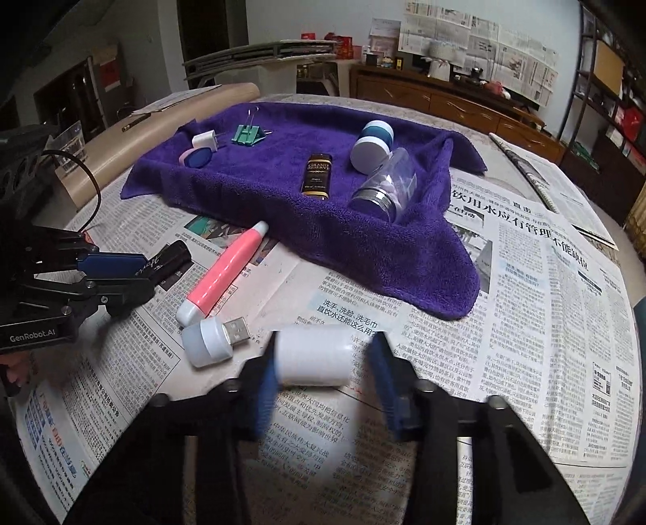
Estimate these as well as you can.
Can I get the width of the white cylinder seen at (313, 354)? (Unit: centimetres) 3.2
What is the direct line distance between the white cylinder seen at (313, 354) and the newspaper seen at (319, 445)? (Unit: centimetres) 4.6
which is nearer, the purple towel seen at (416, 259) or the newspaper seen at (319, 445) newspaper
